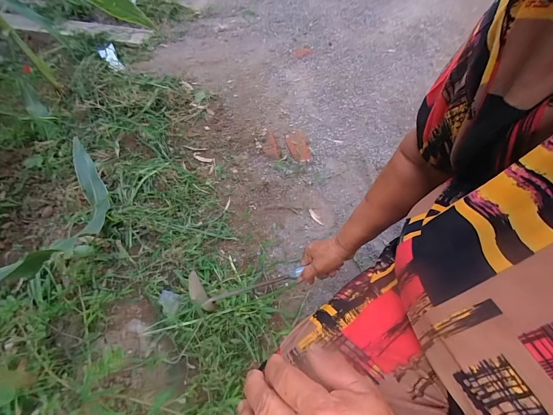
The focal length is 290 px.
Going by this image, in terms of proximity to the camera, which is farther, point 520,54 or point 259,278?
point 259,278

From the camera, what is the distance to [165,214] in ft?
2.42

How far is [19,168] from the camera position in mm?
897

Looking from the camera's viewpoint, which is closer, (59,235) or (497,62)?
(497,62)

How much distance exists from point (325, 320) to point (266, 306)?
0.37m

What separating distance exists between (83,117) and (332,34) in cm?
95.6

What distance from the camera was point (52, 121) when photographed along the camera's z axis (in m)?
0.95

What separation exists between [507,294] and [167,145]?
2.883ft

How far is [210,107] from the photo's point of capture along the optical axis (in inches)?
40.61

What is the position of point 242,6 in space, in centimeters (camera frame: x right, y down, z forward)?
(-16.9, -101.1, 145.5)

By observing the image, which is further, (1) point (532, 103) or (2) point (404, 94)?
(2) point (404, 94)

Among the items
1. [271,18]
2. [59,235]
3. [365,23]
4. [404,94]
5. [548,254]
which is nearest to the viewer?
[548,254]

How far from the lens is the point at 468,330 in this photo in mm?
209

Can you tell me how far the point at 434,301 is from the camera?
8.92 inches

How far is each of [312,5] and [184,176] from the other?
3.489 ft

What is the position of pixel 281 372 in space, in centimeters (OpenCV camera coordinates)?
(0.4, 13.3, 23.4)

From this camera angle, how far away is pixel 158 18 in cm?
151.6

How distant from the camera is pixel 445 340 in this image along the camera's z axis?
226mm

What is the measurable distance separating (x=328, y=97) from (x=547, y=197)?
879mm

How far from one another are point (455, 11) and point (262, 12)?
2.631 ft

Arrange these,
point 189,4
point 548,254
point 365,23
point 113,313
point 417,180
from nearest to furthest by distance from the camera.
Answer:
point 548,254
point 417,180
point 113,313
point 365,23
point 189,4

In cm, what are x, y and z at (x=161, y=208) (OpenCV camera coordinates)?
(-29.9, 0.1, 75.1)

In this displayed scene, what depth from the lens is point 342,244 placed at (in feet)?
1.63
